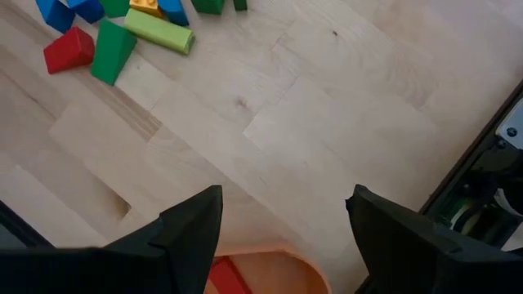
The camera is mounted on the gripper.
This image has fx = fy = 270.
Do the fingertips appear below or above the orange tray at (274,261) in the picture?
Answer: above
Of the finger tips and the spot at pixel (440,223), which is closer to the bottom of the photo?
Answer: the spot at pixel (440,223)
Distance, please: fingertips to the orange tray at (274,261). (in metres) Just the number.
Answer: 0.206
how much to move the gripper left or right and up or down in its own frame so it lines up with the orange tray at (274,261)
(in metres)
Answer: right by 0.001; down by 0.160
